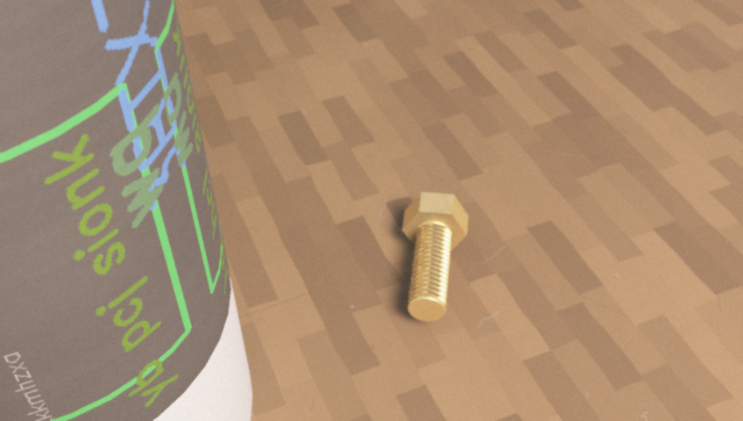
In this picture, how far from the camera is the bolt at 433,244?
Depth: 22.4 cm.
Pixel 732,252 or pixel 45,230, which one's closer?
Pixel 45,230 is the nearer one.
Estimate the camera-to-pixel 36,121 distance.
Somewhere near 10.5 cm.
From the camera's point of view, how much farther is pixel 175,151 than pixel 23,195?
It's 2.3 cm farther away.
